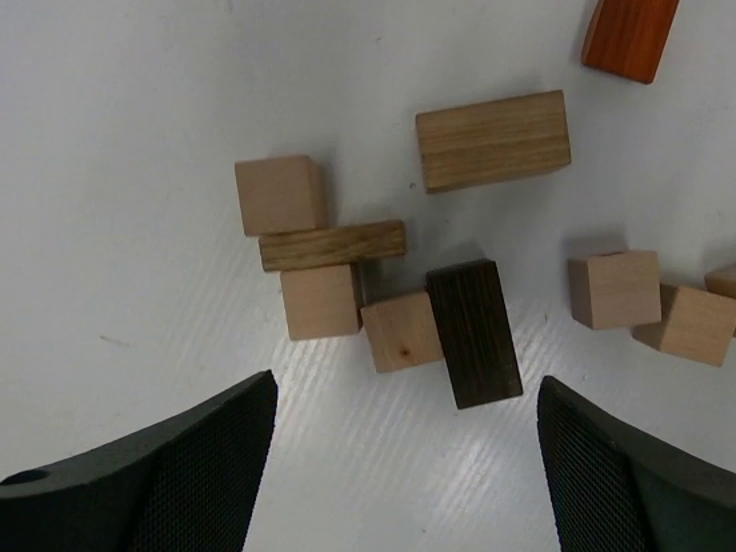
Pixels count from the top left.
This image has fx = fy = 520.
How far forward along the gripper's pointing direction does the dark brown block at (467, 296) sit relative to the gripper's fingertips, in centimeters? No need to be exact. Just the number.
7
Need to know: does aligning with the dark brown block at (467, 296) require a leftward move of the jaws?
nope
